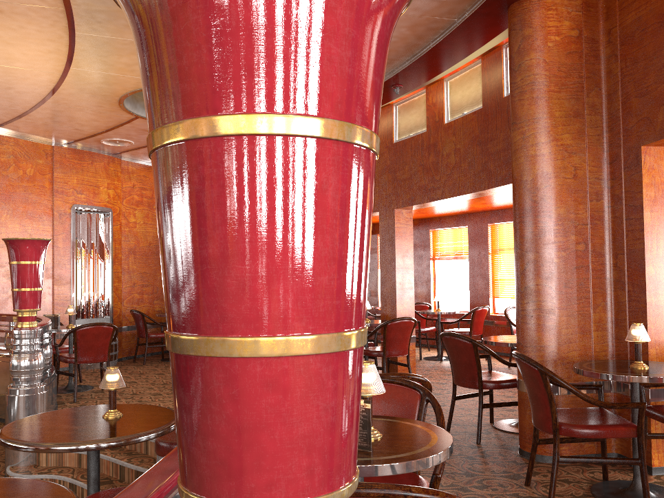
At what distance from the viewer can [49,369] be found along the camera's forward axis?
5953 millimetres

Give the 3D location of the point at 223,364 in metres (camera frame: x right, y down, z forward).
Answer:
(-0.11, 0.12, 0.64)

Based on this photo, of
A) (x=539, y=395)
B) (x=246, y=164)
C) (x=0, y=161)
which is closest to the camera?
(x=246, y=164)

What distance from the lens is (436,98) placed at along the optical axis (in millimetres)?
6561

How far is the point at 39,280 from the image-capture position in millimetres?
5199

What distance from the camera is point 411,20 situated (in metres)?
4.69

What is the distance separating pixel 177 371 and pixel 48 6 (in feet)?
14.7

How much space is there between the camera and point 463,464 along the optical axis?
13.2ft

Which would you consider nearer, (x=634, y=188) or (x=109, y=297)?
(x=634, y=188)

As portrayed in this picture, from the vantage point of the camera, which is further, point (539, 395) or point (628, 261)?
point (628, 261)

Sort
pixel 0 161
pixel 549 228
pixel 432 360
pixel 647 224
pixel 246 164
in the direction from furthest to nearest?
pixel 432 360
pixel 0 161
pixel 549 228
pixel 647 224
pixel 246 164

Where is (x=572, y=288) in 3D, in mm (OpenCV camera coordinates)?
(1611, 266, 4105)

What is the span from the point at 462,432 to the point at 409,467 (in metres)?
3.29

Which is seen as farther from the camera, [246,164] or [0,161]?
[0,161]

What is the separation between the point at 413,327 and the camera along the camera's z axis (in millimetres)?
6679

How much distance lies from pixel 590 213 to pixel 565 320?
0.74m

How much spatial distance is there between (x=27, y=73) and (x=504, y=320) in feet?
23.5

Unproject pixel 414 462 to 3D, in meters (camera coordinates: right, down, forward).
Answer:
(0.24, 0.62, 1.78)

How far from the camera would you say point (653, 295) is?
3.84 m

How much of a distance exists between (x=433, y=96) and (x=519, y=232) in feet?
9.27

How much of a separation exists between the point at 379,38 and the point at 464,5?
4146 mm

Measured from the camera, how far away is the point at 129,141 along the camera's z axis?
8.54 metres

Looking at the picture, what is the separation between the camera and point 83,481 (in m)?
4.61
